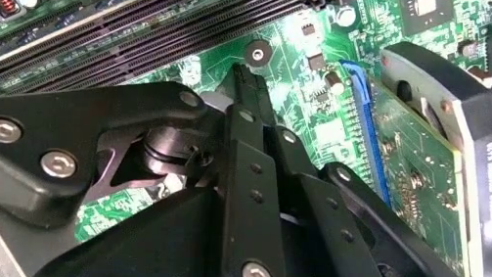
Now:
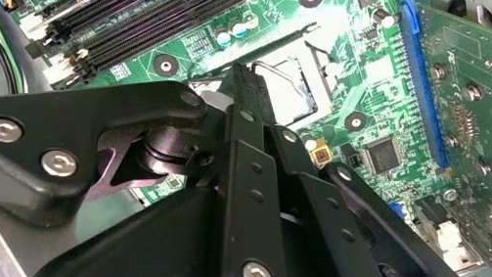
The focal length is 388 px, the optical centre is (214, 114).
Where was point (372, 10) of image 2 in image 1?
[323, 72]
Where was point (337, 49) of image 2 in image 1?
[286, 109]
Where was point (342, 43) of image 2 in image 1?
[291, 104]
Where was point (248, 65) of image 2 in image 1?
hidden
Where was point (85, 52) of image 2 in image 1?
hidden
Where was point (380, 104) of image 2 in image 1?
hidden
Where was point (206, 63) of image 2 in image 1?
hidden
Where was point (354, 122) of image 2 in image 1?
hidden
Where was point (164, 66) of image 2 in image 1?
hidden
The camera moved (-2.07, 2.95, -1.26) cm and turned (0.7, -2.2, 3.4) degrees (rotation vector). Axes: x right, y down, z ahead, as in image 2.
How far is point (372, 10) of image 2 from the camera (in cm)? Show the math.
Match in image 1: (323, 72)
Lens distortion: small
With the camera's turn undone = (323, 72) rotated by (-0.7, 2.2, -3.4) degrees = (337, 69)
Shift in y = 69 - 10 = 59 px
Pixels from centre = 69 - 114 = -45 px
Depth = (focal length * move down - pixels from centre * move ahead) / shift = (388 * 2.95 - (-45) * (-1.26)) / 59 = (1144.6 - 56.7) / 59 = 1087.9 / 59 = 18.4 cm
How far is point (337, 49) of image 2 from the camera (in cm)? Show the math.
Match in image 1: (286, 109)
Lens distortion: small
With the camera's turn undone = (286, 109) rotated by (-0.7, 2.2, -3.4) degrees = (301, 109)
Shift in y = 109 - 49 = 60 px
Pixels from centre = 109 - 114 = -5 px
Depth = (focal length * move down - pixels from centre * move ahead) / shift = (388 * 2.95 - (-5) * (-1.26)) / 60 = (1144.6 - 6.3) / 60 = 1138.3 / 60 = 19.0 cm
